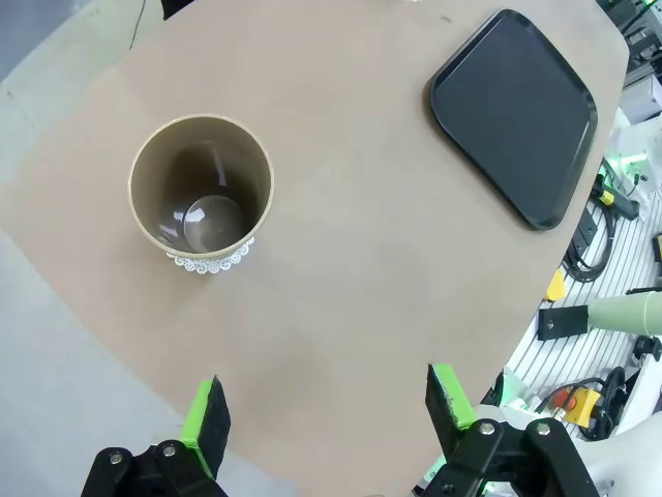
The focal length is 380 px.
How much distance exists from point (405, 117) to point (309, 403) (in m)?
0.34

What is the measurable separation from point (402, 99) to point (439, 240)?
0.574 ft

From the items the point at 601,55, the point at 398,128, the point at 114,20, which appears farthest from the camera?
the point at 114,20

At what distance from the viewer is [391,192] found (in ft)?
1.33

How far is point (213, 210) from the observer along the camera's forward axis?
35.6 cm

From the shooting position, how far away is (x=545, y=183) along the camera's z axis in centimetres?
47.2

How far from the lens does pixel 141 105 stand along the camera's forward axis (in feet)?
1.12

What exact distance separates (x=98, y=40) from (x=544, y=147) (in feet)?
5.22

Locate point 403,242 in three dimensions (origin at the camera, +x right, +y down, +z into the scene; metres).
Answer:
(0.079, -0.013, 0.405)

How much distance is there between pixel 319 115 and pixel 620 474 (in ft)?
1.78

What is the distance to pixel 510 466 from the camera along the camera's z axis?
0.09m

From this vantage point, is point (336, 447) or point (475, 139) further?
point (475, 139)

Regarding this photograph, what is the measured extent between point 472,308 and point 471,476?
1.208 ft

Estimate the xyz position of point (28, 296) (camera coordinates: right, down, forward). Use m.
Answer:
(-1.076, 0.149, 1.014)

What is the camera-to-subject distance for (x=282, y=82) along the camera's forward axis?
38.6 cm

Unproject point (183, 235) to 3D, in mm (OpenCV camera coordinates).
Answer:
(-143, -18, 342)

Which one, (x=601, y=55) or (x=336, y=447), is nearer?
(x=336, y=447)

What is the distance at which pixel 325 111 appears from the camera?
15.56 inches

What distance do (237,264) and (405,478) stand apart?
312 millimetres

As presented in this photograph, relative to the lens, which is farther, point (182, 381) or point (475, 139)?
point (475, 139)

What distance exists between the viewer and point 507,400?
560 mm

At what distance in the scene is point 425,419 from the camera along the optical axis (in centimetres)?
39.5

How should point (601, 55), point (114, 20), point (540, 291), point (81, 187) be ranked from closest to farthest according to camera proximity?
point (81, 187), point (540, 291), point (601, 55), point (114, 20)
